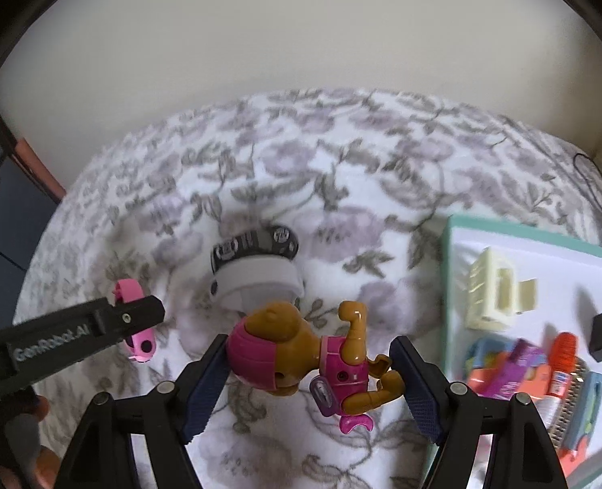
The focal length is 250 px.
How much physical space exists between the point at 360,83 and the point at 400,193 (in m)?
0.262

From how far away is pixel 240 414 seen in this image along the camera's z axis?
0.469ft

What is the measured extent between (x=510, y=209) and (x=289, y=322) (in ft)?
0.792

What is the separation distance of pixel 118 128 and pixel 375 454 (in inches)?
34.56

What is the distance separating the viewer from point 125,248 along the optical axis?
0.259 metres

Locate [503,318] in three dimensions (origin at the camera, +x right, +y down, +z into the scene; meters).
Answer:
(0.128, 0.043, 0.113)

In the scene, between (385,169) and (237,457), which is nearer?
(237,457)

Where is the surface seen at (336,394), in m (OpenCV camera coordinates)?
(0.014, 0.060, 0.086)

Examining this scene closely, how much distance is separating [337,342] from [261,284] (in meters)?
0.068

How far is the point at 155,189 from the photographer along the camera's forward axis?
0.308 metres

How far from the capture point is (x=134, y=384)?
0.545 ft

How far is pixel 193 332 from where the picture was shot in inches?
7.26

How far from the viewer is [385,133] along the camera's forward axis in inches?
10.45

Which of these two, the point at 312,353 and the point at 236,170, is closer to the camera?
the point at 312,353

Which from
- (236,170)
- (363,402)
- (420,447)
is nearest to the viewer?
(363,402)

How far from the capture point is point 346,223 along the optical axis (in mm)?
208

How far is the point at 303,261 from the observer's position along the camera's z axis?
19.8 centimetres

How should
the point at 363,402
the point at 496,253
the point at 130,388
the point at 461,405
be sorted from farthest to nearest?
the point at 130,388 → the point at 496,253 → the point at 363,402 → the point at 461,405

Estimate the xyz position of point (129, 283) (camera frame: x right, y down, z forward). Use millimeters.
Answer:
(-118, 23, 140)

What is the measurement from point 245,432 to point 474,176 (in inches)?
12.35

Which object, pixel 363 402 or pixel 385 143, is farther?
pixel 385 143

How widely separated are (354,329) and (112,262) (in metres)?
0.312

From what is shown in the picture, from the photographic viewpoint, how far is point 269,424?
5.37 inches
